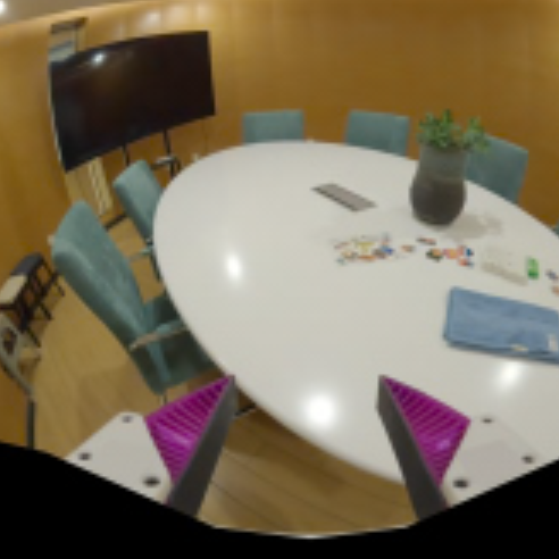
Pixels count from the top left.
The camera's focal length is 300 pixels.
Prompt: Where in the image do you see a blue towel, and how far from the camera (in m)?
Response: <495, 322>, 0.54 m

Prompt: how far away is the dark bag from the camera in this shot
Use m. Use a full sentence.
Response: There isn't a dark bag in this view.

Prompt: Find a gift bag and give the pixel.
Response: I don't see a gift bag.

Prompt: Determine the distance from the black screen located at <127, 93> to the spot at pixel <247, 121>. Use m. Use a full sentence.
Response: The 3D distance between the black screen located at <127, 93> and the spot at pixel <247, 121> comes to 1.22 m.

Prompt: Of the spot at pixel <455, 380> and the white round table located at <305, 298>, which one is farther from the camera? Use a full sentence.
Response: Between the spot at pixel <455, 380> and the white round table located at <305, 298>, the one that lies farther from the camera is the white round table located at <305, 298>.

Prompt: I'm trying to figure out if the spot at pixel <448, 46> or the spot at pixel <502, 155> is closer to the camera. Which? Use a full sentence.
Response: Of the spot at pixel <448, 46> and the spot at pixel <502, 155>, the shallower in depth is the spot at pixel <502, 155>.

